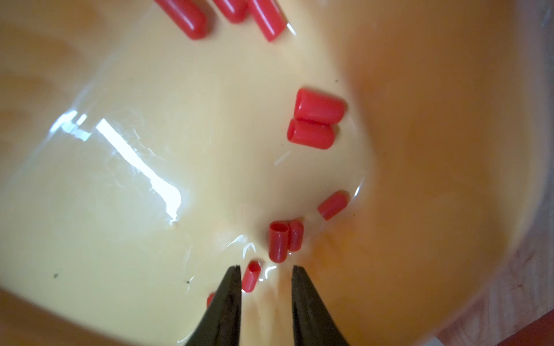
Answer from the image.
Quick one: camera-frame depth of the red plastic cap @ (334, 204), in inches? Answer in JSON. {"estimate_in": 4.7}
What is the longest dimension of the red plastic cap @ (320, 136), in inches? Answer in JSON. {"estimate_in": 1.0}
